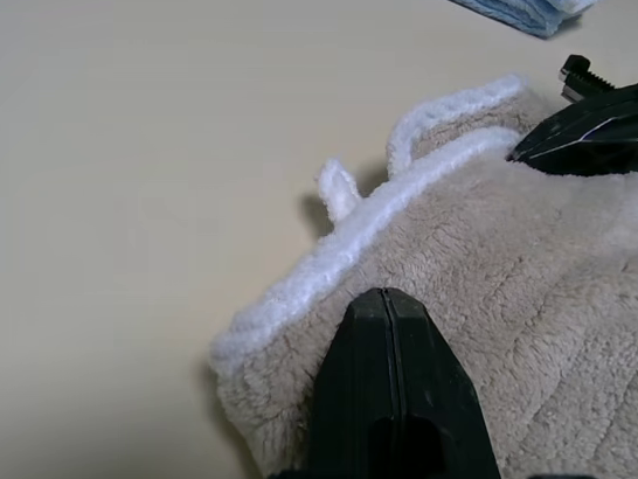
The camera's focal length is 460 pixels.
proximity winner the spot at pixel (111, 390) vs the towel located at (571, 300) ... the spot at pixel (111, 390)
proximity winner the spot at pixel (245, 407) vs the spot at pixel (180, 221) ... the spot at pixel (245, 407)
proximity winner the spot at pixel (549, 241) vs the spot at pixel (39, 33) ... the spot at pixel (549, 241)
